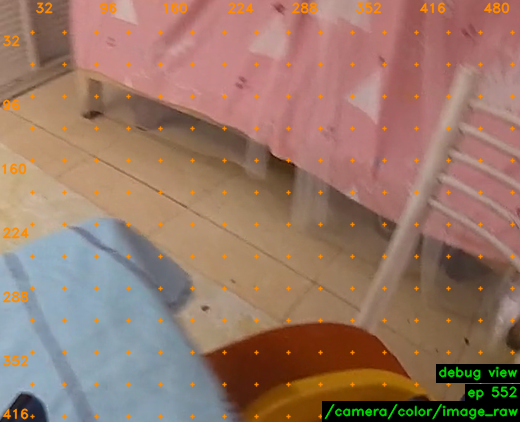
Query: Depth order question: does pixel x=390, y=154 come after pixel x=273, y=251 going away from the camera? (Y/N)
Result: N
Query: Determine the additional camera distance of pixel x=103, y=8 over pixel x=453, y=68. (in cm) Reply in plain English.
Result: 40.0 centimeters.
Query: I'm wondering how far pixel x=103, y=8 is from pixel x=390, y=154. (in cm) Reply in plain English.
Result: Estimated: 116.1 centimeters.
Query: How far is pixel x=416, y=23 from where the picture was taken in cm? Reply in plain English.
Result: Estimated at 103.0 centimeters.
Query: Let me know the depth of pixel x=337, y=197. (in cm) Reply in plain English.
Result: Maybe 137.5 centimeters.
